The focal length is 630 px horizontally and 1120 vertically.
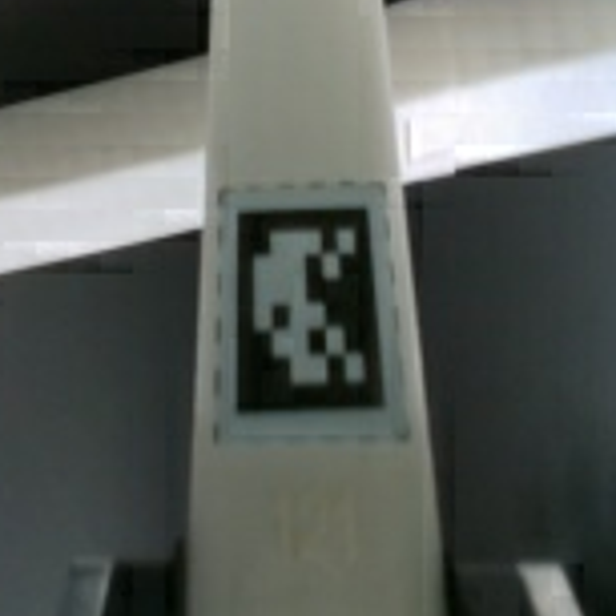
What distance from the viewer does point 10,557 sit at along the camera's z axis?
0.382 m

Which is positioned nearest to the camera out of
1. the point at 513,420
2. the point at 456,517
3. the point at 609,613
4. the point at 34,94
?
the point at 34,94

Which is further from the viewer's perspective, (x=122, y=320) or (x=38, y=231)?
(x=122, y=320)

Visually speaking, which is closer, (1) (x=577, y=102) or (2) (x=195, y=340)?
(1) (x=577, y=102)

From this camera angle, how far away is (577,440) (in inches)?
13.57

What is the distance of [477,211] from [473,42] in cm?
6.7

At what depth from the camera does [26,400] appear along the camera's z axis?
1.033 ft

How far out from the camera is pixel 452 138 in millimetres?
214

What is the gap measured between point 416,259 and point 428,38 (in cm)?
7.8

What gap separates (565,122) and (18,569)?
1.119 feet

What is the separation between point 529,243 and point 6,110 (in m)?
0.215

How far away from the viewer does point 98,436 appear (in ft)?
1.082

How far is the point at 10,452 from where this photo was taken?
0.334 metres

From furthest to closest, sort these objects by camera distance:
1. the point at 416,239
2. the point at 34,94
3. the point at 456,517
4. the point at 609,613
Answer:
the point at 609,613 → the point at 456,517 → the point at 416,239 → the point at 34,94

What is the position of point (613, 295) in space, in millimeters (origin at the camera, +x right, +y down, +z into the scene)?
(136, -3, 295)

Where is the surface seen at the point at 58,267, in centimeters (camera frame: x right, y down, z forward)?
(-11.0, -1.0, 27.4)

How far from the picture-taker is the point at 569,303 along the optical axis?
0.296 meters

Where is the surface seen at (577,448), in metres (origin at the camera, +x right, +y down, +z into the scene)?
(0.141, 0.041, 0.347)

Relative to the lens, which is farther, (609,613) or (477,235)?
(609,613)

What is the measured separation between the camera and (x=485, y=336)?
305mm

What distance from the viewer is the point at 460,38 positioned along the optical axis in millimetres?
210

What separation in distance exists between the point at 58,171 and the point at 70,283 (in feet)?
0.217
